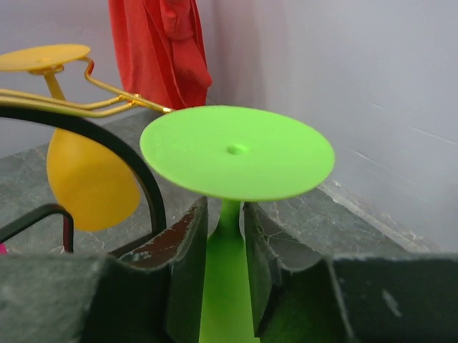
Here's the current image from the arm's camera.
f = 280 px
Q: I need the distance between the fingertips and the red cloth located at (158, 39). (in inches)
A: 13.9 inches.
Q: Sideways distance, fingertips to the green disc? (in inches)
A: 0.3 inches right.
